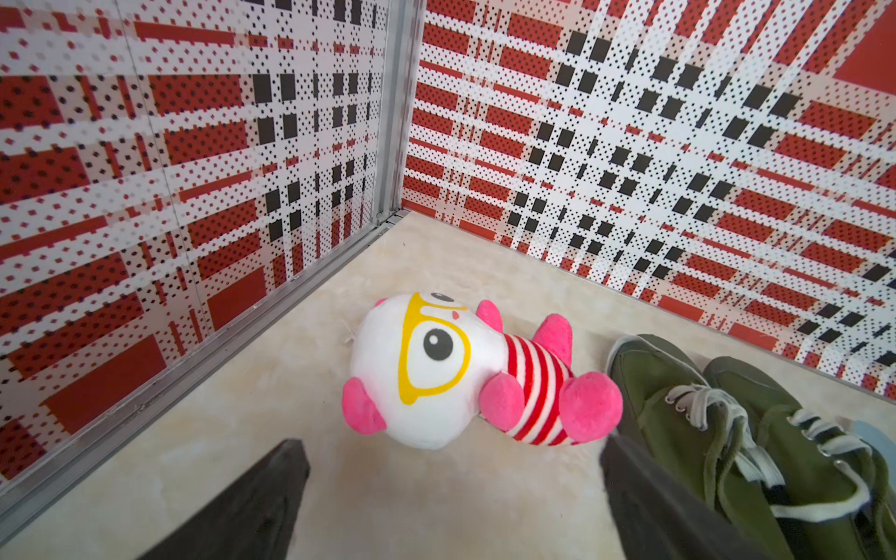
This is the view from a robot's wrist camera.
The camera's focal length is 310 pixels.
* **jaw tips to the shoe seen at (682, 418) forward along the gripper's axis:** 12 cm.
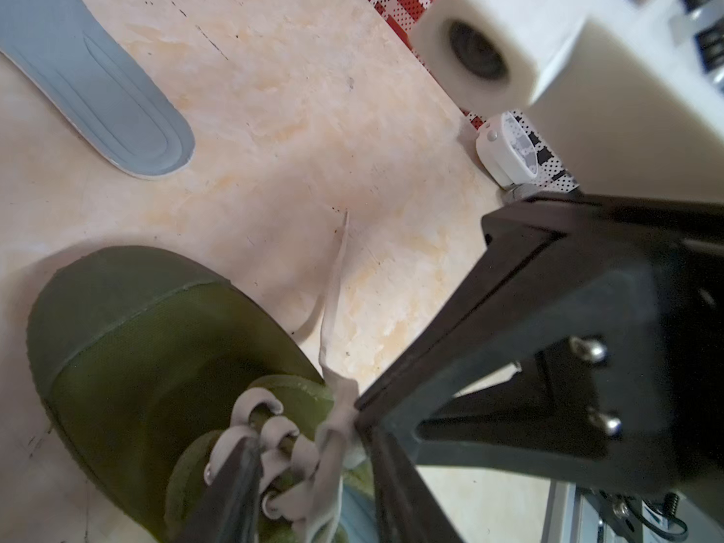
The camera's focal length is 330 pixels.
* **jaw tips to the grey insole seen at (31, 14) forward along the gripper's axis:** 21 cm.
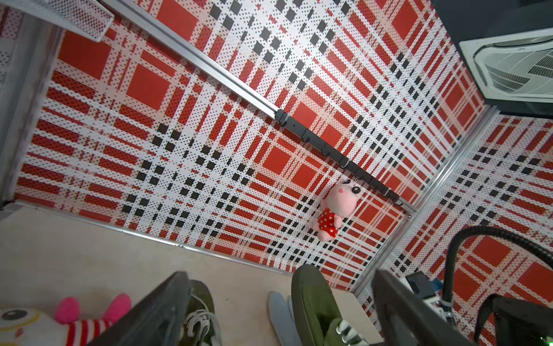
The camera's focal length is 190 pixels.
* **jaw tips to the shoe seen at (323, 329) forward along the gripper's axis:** 9 cm.
